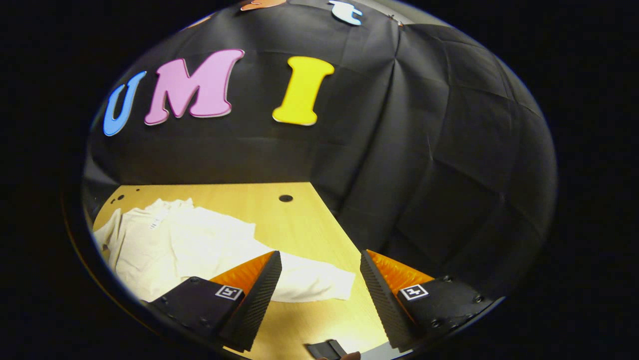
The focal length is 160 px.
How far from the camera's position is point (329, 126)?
2.032 ft

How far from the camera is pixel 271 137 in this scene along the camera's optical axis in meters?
0.561

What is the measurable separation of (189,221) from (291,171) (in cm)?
47.0

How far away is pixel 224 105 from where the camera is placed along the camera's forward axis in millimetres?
411

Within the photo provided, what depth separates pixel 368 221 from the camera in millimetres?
663

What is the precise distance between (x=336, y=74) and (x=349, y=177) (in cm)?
52.1

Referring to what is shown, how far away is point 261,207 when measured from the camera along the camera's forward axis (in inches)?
19.41

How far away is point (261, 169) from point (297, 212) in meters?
0.272

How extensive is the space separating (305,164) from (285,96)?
33.1 centimetres

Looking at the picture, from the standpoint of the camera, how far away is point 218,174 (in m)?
0.566

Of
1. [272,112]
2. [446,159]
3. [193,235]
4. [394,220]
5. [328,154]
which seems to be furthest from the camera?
[328,154]

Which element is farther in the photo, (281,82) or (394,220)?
(394,220)

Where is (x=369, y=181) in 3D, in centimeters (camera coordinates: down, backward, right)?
(-1.1, -65.7, 20.9)

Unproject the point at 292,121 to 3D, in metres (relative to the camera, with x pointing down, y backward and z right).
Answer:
(-0.265, -0.551, -0.103)

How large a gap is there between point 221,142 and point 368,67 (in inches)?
27.60

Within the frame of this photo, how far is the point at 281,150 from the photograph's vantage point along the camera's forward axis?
61.0 centimetres

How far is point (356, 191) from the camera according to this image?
0.710m

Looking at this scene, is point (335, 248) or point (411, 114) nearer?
point (335, 248)

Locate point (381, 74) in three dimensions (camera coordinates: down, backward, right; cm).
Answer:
(-56.8, -53.5, 28.0)

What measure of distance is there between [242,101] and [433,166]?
0.706 m

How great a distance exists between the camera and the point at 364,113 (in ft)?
2.062

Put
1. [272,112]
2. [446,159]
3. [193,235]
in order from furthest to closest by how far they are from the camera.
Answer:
[272,112], [446,159], [193,235]

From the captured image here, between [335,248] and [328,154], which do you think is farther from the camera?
[328,154]
